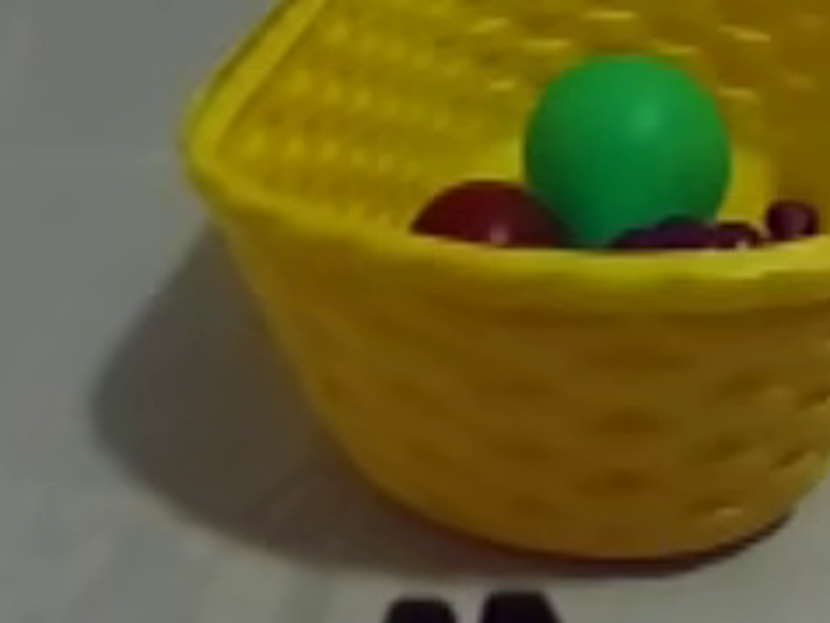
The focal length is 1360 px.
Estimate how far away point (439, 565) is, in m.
0.34
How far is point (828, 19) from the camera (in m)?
0.41
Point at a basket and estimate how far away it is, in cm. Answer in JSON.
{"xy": [593, 400], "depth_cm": 28.7}
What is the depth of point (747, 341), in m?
0.27
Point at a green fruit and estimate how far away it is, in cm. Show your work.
Pixel: (625, 134)
Edge pixels: (528, 170), (718, 121)
Span in pixels = sqrt((718 - 528)^2 + (170 - 121)^2) = 196 px
True span ≈ 5.9 cm
Distance from the camera = focal length * true span / span in pixels = 1360 * 5.9 / 196 = 40.9 cm
